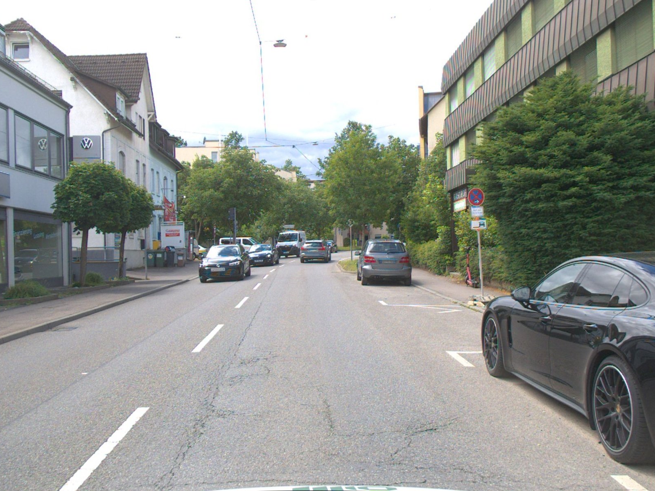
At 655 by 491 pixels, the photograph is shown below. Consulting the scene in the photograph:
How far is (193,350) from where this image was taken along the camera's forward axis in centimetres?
906

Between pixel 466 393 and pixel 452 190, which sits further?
pixel 452 190

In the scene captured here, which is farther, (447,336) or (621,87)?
(621,87)

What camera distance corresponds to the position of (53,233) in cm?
2774

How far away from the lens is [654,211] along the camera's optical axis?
15050 millimetres

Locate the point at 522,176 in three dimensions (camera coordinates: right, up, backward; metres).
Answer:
(4.55, 1.54, -15.50)

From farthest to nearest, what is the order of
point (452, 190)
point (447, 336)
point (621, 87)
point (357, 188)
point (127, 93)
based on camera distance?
point (127, 93)
point (357, 188)
point (452, 190)
point (621, 87)
point (447, 336)

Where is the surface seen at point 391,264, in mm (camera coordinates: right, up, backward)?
(2228, -630, -23145)

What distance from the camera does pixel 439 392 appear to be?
6.56m

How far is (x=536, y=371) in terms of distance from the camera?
6559mm

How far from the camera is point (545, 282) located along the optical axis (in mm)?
6604

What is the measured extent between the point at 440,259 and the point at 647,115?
12.8m

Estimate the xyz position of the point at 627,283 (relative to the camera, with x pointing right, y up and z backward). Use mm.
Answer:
(2344, -286, -5228)

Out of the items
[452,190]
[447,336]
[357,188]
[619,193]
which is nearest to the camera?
[447,336]

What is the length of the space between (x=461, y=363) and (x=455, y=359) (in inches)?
7.4

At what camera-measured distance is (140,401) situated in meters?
6.31

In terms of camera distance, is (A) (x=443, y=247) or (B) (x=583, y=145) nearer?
(B) (x=583, y=145)

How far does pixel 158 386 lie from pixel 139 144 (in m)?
37.0

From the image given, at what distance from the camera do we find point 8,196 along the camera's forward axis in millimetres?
21788

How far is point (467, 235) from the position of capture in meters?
23.2

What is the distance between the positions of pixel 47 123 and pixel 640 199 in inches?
847

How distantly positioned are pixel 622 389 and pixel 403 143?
57.1m

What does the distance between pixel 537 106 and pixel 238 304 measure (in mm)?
8475
